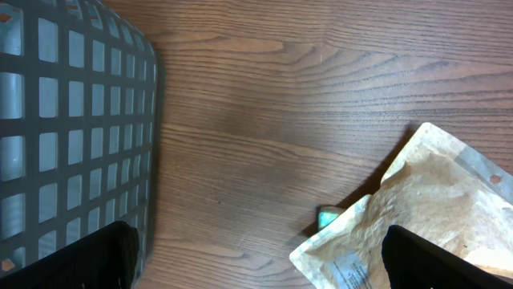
Prompt: What's the along-axis gap between the gripper tips and the pouch located at (424,217)?
(a) 184 mm
(b) 39 mm
(c) 110 mm
(d) 66 mm
Response: (c) 110 mm

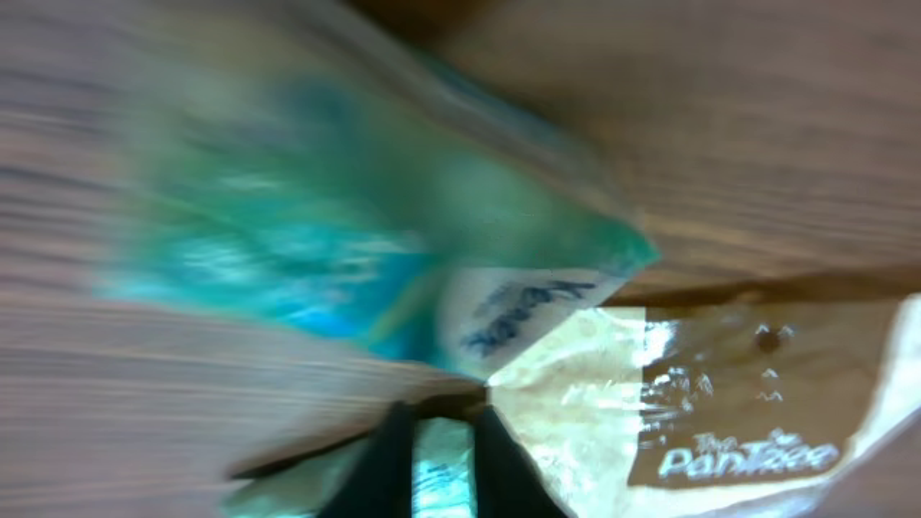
Prompt: What's the along-axis gap between the gripper tips and the crinkled teal foil packet located at (288,246)?
Response: 15 mm

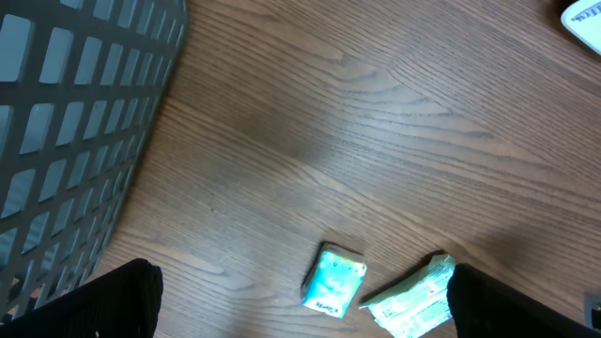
Prompt: What's the along-axis gap between the gripper tips and the small pack located at (334,281)?
(a) 275 mm
(b) 179 mm
Response: (b) 179 mm

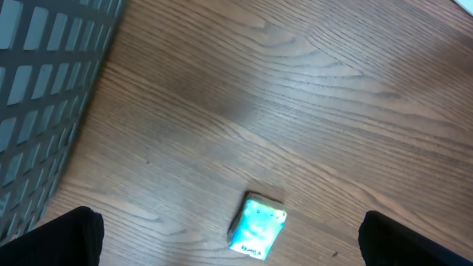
Prompt: What's the along-axis gap between the gripper tips and the grey basket located at (16,75)?
(a) 87 mm
(b) 46 mm
Response: (a) 87 mm

